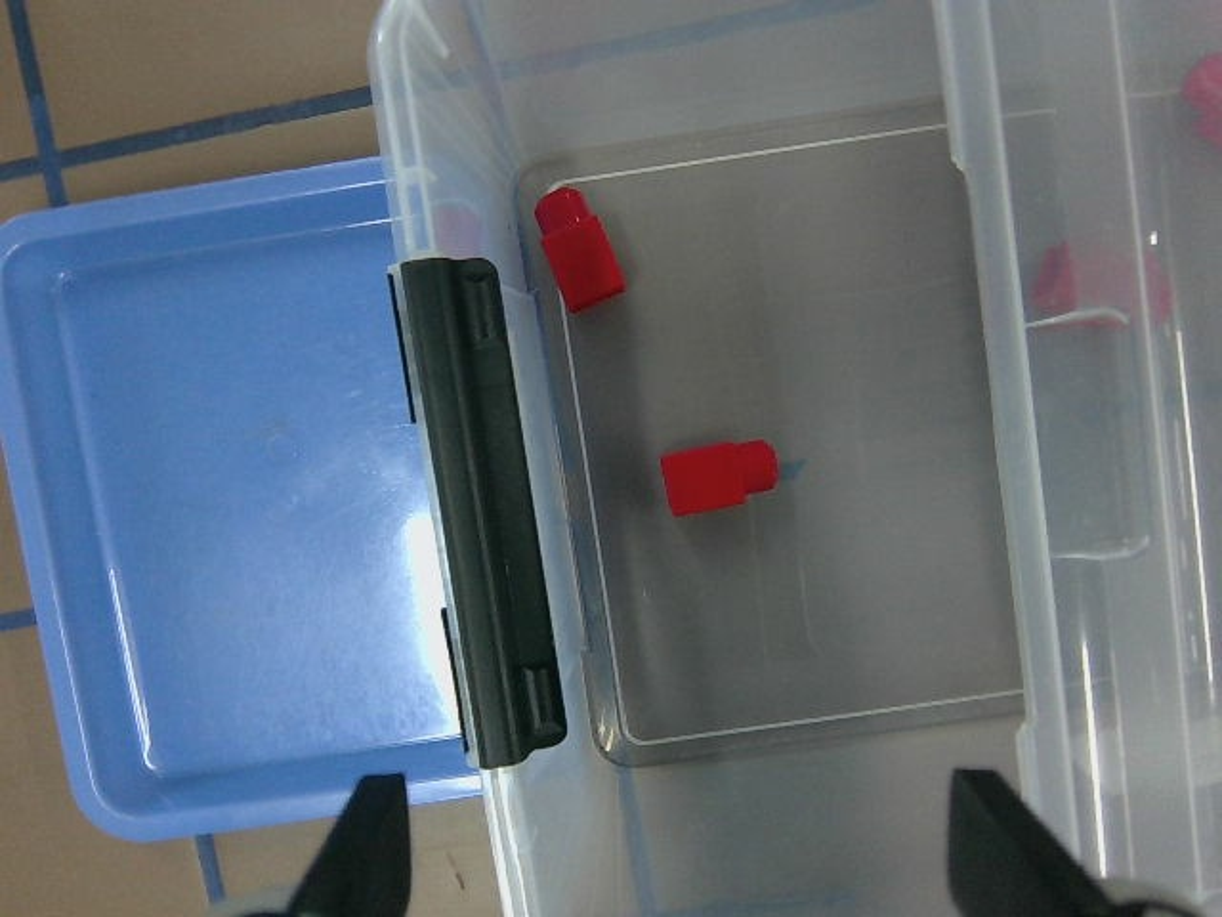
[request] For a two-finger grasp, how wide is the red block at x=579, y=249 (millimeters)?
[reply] 32 mm
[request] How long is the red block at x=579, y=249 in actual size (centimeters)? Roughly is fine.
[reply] 6 cm
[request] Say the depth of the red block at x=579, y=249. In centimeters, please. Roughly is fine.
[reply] 43 cm
